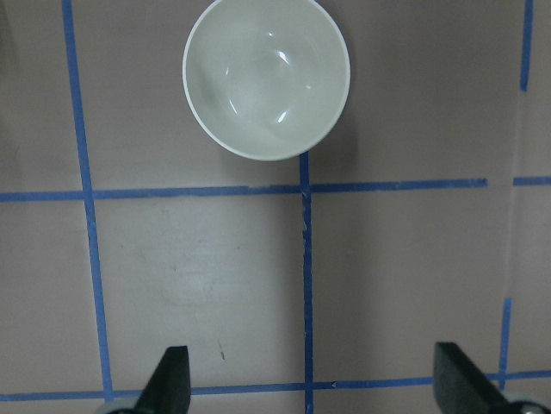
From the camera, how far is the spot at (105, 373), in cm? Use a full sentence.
The spot at (105, 373) appears at a camera distance of 47.4 cm.
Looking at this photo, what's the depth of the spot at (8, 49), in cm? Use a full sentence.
Relative to the camera, the spot at (8, 49) sits at a depth of 40.7 cm.
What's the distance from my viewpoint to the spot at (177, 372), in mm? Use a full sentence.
The estimated depth of the spot at (177, 372) from the camera is 131 mm.
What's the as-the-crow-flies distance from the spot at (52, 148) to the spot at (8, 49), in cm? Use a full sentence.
distance from the spot at (52, 148) to the spot at (8, 49) is roughly 10.7 cm
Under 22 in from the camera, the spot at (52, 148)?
Yep
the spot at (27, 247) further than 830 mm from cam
Nope
